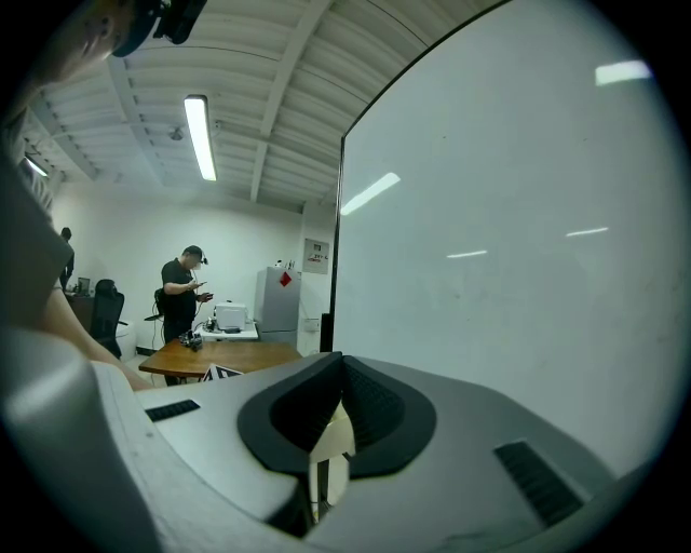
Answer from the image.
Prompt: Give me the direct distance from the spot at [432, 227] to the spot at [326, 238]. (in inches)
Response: Roughly 104.9 inches in a straight line.

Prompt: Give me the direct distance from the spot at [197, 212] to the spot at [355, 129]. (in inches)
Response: Roughly 110.8 inches in a straight line.

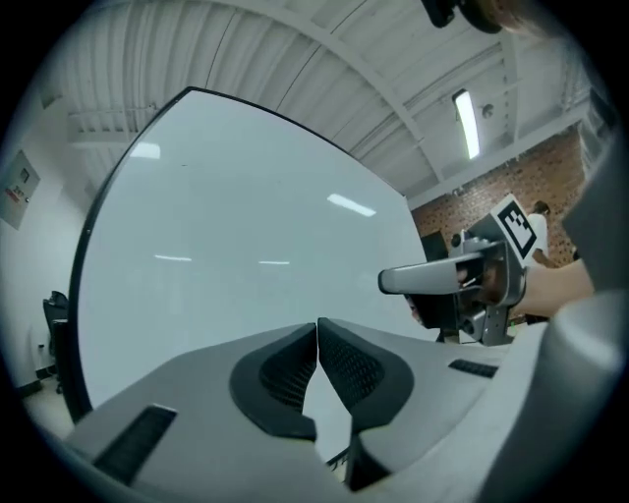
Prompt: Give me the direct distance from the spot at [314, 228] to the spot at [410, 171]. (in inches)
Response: Roughly 106.8 inches in a straight line.

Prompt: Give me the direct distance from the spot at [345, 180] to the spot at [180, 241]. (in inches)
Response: Roughly 17.5 inches in a straight line.

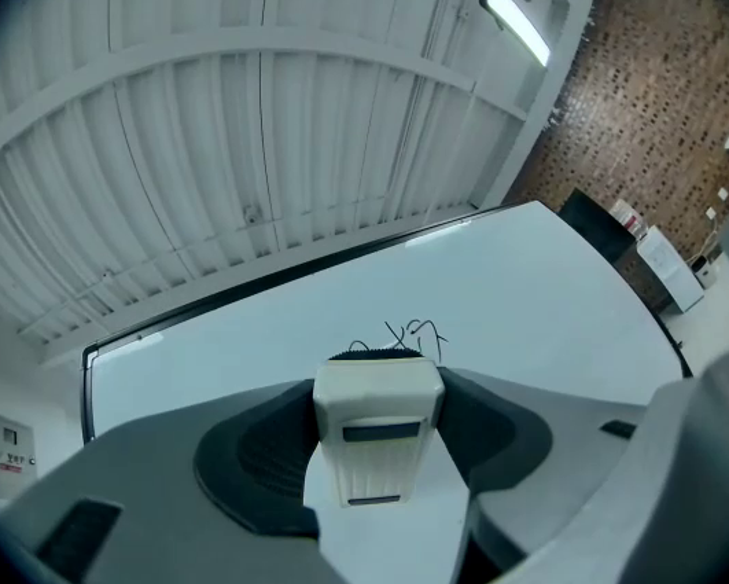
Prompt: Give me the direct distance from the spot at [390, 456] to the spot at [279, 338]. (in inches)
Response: Roughly 5.7 inches in a straight line.

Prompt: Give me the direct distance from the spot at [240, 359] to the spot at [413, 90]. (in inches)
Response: Roughly 71.5 inches in a straight line.

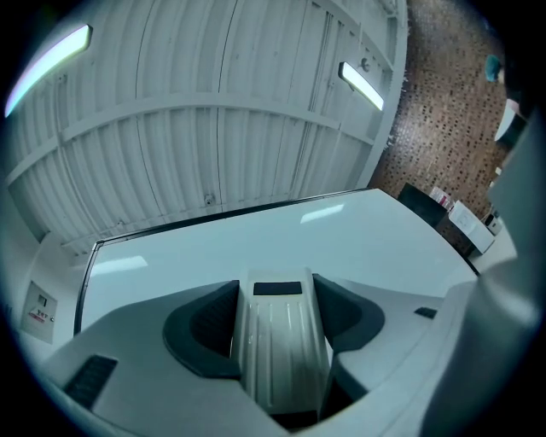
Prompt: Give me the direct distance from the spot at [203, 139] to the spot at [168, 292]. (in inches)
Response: Roughly 52.0 inches in a straight line.

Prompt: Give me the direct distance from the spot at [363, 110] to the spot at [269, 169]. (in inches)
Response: Roughly 78.1 inches in a straight line.

